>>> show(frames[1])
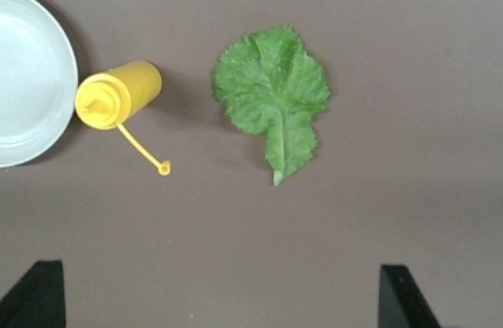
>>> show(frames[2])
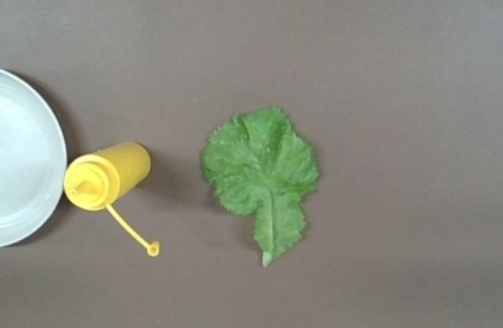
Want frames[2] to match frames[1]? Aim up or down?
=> down
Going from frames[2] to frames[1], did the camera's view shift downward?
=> yes
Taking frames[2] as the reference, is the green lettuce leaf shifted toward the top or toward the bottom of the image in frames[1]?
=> toward the top
